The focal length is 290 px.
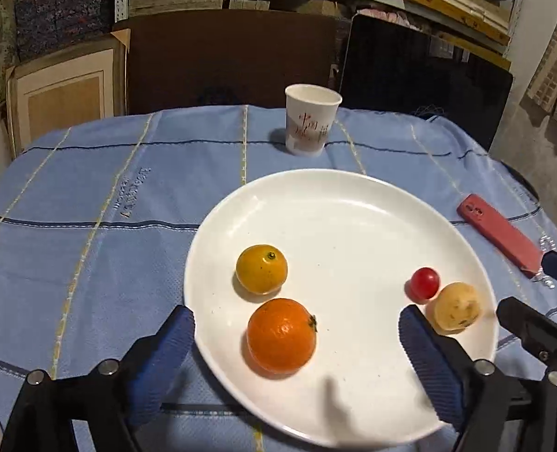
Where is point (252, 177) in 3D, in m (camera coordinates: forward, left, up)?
(0.332, 0.031, 0.057)

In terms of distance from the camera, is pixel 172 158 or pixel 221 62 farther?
pixel 221 62

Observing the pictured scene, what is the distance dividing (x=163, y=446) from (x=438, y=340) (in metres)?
0.17

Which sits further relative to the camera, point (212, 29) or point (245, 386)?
point (212, 29)

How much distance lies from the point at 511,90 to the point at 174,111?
67.94 inches

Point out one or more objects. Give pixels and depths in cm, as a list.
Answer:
- plate [347, 206]: 28.6 cm

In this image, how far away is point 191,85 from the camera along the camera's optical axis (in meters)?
0.99

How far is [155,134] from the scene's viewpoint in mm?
383

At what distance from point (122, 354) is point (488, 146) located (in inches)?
71.61

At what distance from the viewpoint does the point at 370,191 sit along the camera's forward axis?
289 millimetres

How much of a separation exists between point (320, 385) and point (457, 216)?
28.9 cm

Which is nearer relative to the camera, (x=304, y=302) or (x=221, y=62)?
(x=304, y=302)

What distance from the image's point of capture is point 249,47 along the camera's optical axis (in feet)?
3.11

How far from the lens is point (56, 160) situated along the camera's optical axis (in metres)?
0.32

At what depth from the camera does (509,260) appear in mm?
277

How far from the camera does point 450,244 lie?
0.811 feet

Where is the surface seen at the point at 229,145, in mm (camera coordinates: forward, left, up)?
(377, 67, 111)

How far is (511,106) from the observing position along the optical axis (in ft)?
3.66
